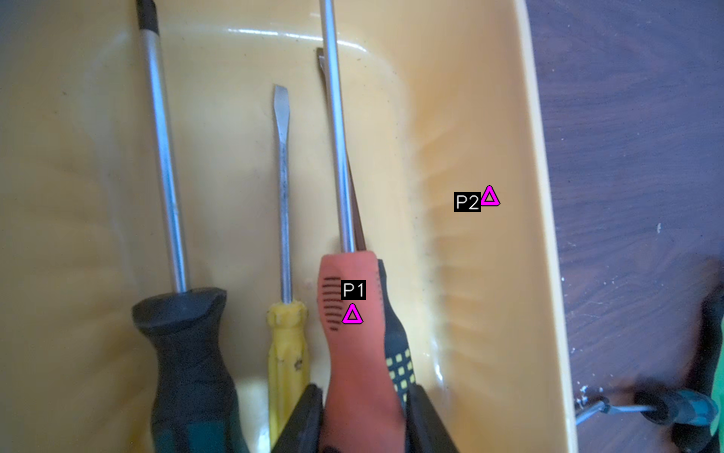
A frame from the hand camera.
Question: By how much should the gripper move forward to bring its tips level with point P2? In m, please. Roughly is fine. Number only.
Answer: 0.04

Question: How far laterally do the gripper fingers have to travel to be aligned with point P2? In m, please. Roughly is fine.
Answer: right 0.05

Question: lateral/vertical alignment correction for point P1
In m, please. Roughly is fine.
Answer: left 0.00 / up 0.04

